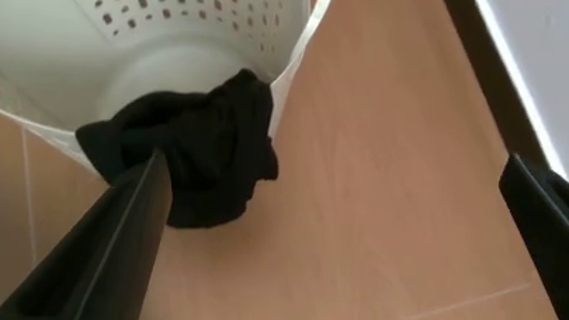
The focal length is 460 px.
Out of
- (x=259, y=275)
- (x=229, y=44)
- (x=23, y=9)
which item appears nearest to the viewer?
(x=23, y=9)

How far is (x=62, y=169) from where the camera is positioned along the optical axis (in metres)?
0.783

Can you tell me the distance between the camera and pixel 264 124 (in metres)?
0.439

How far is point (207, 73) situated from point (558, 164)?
59.8cm

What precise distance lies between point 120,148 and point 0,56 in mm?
272

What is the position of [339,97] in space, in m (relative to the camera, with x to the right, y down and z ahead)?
(0.101, -0.112, 0.836)

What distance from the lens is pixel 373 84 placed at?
0.846 m

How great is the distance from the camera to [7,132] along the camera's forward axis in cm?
80.7

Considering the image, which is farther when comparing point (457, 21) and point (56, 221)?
point (457, 21)

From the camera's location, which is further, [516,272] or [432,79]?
[432,79]

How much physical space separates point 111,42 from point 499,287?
0.756 m

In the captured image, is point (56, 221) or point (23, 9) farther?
point (56, 221)

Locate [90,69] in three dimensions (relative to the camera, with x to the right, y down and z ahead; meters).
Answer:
(-0.318, -0.148, 0.778)

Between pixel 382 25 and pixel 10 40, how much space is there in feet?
2.043

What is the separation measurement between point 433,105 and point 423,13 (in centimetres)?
20.5

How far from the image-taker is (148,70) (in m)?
0.831

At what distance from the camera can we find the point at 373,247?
734 millimetres

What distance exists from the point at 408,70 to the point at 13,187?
2.359 ft

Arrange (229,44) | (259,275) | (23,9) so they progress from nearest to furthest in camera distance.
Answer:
(23,9), (259,275), (229,44)

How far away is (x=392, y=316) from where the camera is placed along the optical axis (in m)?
0.695

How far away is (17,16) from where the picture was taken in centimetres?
62.0

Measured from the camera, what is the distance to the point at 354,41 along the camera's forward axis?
883 mm

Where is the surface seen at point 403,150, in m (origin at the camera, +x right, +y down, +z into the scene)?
(0.210, -0.016, 0.797)
